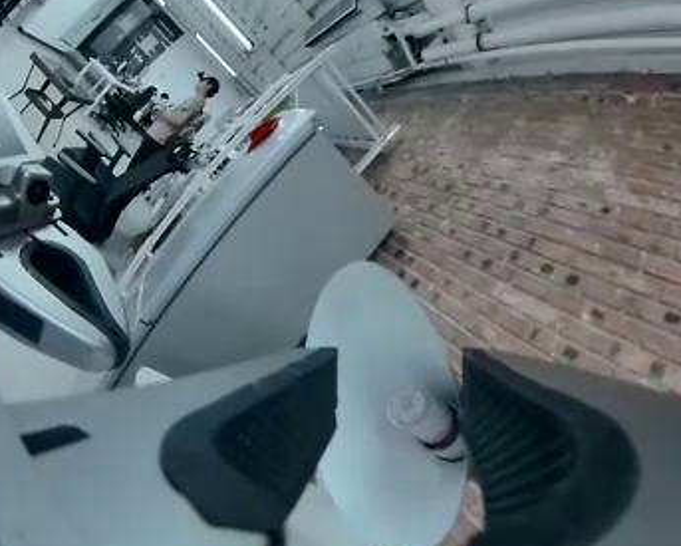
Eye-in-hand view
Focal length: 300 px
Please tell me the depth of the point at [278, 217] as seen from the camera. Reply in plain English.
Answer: 932 millimetres, roughly.
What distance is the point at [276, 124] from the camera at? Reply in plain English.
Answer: About 961 millimetres from the camera.
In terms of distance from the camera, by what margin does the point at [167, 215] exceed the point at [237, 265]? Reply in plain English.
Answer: That's about 310 millimetres.
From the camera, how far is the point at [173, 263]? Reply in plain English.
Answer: 936 millimetres, roughly.
